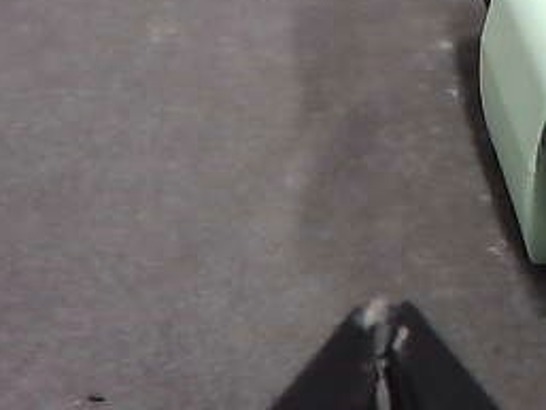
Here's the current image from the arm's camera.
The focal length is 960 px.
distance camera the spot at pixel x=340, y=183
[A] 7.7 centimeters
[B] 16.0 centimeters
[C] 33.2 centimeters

C

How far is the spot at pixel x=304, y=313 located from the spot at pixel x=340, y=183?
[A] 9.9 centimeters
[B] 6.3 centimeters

B

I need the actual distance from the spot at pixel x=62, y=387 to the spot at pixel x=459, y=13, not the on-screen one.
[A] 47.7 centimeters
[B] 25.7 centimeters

B

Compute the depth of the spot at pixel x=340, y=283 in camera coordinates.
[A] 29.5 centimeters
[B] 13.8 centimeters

A

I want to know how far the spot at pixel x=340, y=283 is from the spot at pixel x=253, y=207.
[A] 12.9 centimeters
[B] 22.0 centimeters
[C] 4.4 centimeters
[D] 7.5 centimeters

C

